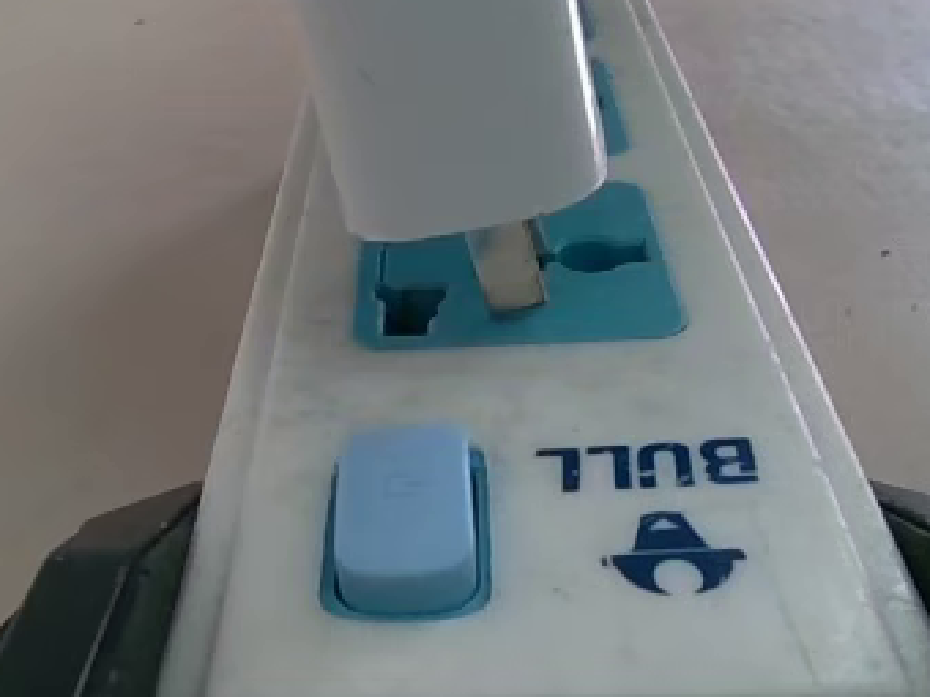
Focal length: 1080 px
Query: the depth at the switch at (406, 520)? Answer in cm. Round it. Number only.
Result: 8
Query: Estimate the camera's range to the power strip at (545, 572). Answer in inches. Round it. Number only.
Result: 3
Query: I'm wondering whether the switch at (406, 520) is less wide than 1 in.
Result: yes
